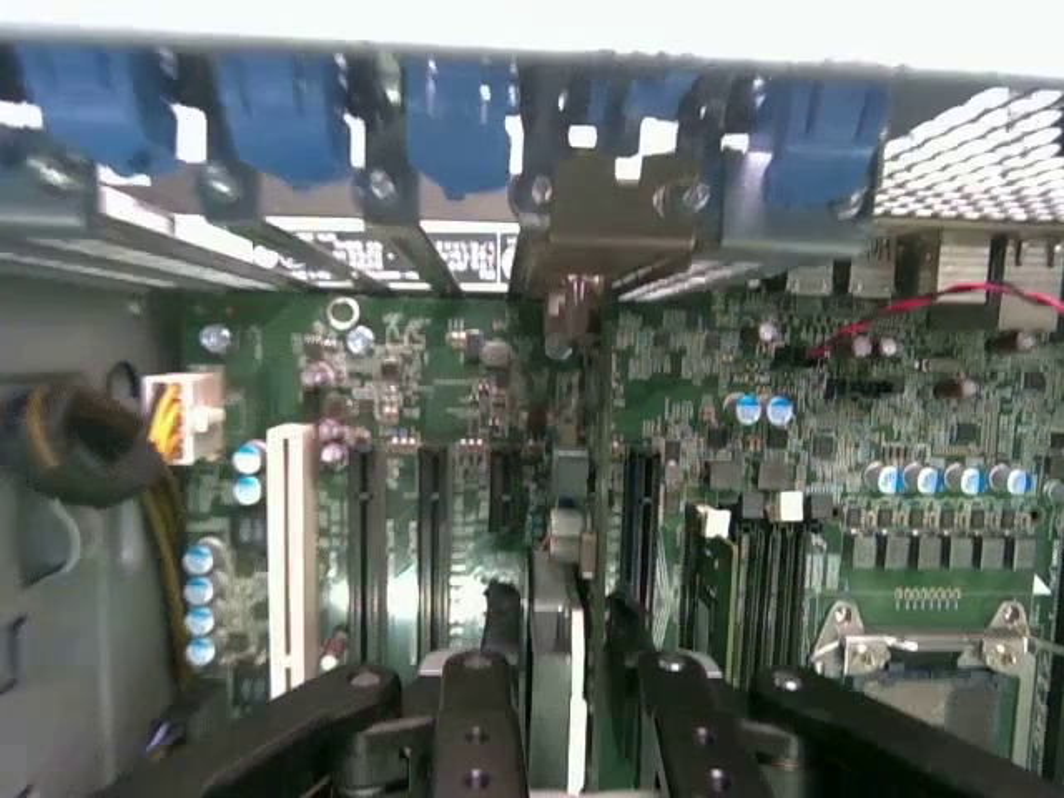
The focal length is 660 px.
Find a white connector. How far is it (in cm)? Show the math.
Location: (290, 441)
Endpoints: (269, 561), (317, 560)
Apparent size = √((317 − 269)² + (561 − 560)²) = 48 px
True size ≈ 1.4 cm
Distance from the camera = focal length × true size / apparent size = 660 × 1.4 / 48 = 19.2 cm
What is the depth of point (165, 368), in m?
0.190
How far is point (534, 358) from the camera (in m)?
0.195
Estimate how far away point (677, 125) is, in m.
0.081
